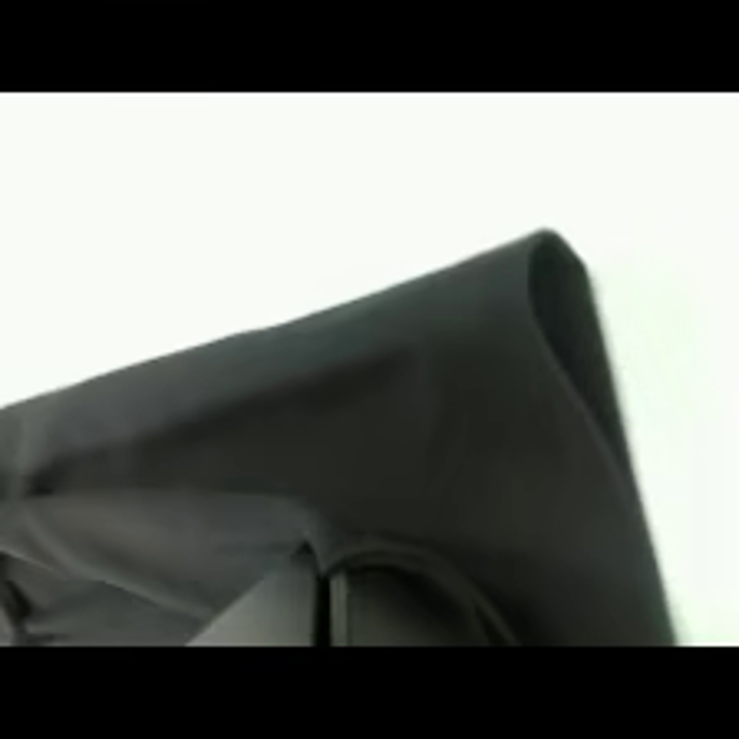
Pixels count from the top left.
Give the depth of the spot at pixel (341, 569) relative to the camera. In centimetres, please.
17.3cm, roughly.
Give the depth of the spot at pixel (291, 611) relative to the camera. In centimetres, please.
14.5cm, roughly.
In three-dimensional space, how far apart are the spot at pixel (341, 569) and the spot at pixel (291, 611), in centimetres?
3.0cm or so.
